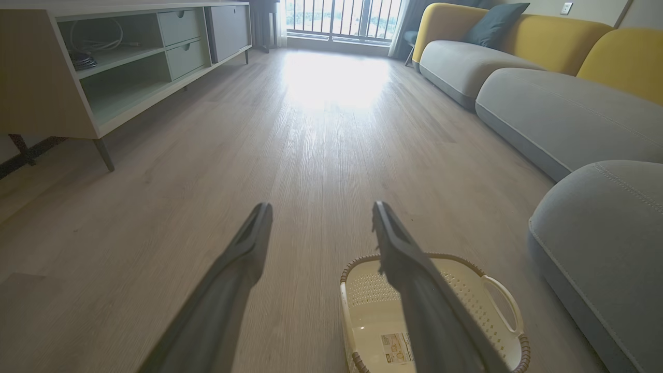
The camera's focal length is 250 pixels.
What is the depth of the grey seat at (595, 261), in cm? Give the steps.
Physical span ≈ 39.5 cm
Edges: (595, 163), (595, 350)
Span in the image = 350 − 163 = 187 px
Depth = focal length × physical span / span in the image = 250 × 39.5 / 187 = 52.8 cm
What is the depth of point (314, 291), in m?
0.602
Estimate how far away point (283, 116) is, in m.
1.430
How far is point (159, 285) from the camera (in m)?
0.585
